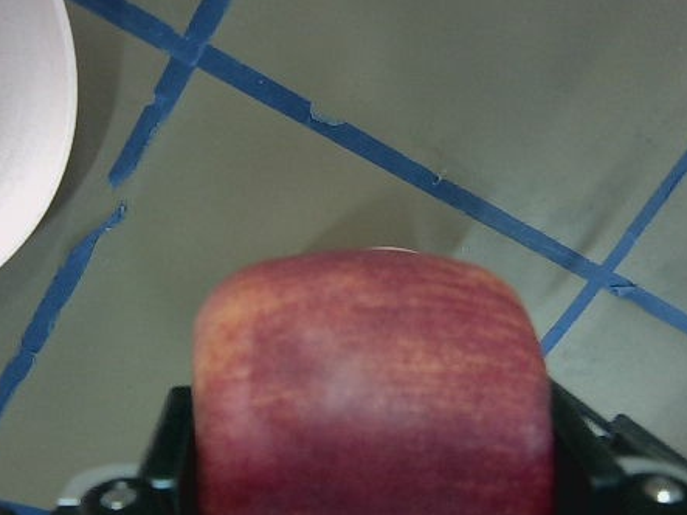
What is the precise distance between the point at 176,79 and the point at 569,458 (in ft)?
0.69

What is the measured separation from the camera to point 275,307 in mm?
134

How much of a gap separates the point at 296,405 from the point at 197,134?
7.47 inches

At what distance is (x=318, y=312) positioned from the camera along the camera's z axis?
13.2 centimetres

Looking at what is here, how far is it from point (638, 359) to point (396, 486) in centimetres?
34.0

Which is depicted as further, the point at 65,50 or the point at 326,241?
the point at 326,241

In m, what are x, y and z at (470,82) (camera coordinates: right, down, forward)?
(0.055, -0.075, 0.314)

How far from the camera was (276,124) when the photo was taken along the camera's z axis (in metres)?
0.30

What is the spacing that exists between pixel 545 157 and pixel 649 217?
7.6 centimetres

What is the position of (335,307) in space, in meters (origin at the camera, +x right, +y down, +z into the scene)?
(-0.001, 0.009, 0.133)

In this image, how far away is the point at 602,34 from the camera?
1.058ft

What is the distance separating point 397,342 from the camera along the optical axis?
129 millimetres

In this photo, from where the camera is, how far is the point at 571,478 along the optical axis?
0.12m

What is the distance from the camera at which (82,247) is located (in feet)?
0.97

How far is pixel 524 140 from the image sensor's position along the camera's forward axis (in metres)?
0.34

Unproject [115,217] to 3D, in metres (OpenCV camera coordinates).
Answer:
(-0.094, -0.016, 0.295)

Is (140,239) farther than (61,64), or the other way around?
(140,239)

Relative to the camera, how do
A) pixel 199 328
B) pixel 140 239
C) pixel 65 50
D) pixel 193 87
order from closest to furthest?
pixel 199 328 → pixel 65 50 → pixel 193 87 → pixel 140 239

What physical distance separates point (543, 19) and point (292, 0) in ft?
0.36

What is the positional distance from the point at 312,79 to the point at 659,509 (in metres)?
0.22

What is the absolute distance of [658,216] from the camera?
1.242 ft

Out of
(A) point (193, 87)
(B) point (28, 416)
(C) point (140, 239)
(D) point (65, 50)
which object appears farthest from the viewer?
(B) point (28, 416)

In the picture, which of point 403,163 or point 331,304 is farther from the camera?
point 403,163
